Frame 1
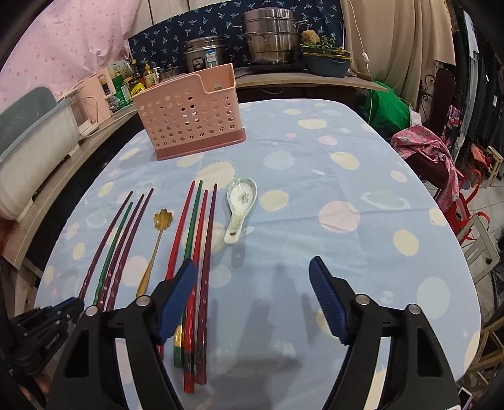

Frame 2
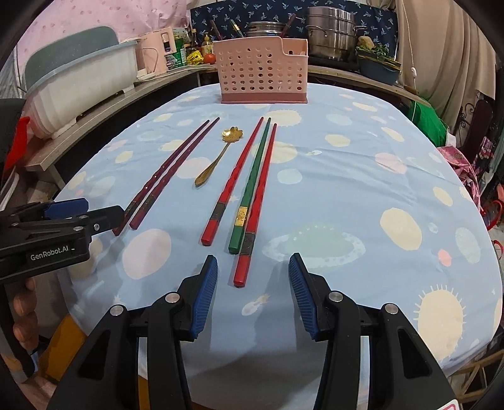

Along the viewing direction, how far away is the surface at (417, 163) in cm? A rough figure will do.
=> From where the picture was taken, the surface at (417, 163) is about 20 centimeters away.
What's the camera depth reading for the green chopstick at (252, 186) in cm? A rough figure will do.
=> Relative to the camera, the green chopstick at (252, 186) sits at a depth of 18 centimeters.
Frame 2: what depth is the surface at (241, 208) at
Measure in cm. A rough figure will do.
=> Measured from the camera, the surface at (241, 208) is 16 centimeters away.
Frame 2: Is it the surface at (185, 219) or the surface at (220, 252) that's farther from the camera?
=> Between the surface at (185, 219) and the surface at (220, 252), the object deeper in the scene is the surface at (185, 219).
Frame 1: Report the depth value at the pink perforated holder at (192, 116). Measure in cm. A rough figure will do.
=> The camera is separated from the pink perforated holder at (192, 116) by 30 centimeters.
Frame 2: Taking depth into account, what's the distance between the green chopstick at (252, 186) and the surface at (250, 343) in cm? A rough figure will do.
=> Measured point to point, the green chopstick at (252, 186) and the surface at (250, 343) are 13 centimeters apart.
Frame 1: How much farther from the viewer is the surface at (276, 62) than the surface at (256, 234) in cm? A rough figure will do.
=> The front-to-back separation from the surface at (256, 234) back to the surface at (276, 62) is 54 centimeters.
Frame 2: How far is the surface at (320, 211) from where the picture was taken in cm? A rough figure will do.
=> The depth of the surface at (320, 211) is 16 centimeters.
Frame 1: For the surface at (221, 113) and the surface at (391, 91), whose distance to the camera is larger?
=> Of the surface at (221, 113) and the surface at (391, 91), the camera is farther from the surface at (391, 91).
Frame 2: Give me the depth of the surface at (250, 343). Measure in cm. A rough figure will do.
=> The surface at (250, 343) lies at roughly 9 centimeters from the camera.
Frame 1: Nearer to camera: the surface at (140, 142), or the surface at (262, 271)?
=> Of the surface at (140, 142) and the surface at (262, 271), the camera is closer to the surface at (262, 271).
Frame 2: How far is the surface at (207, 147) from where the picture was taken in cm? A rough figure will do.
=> The surface at (207, 147) sits 24 centimeters from the camera.
